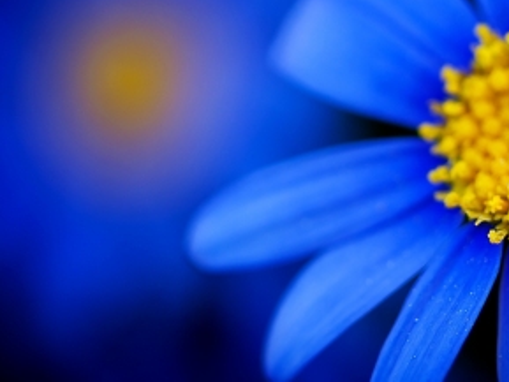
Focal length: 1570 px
### What depth would a depth sensor at the camera report for the overlapping petal at x=310, y=203? I need it in centimetres. No need to be exact. Don't use digits.
eight centimetres

